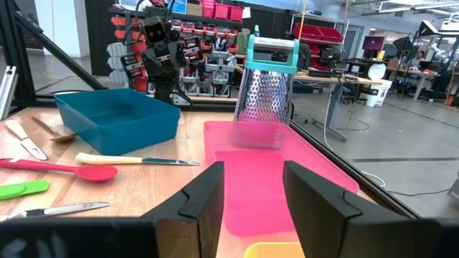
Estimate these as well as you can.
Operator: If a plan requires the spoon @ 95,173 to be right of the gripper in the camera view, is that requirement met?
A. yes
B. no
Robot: B. no
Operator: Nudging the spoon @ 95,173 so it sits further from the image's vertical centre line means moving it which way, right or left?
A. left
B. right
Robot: A. left
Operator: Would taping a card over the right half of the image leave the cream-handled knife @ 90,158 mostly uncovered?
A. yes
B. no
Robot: A. yes
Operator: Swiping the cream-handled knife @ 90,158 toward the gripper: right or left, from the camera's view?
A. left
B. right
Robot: B. right
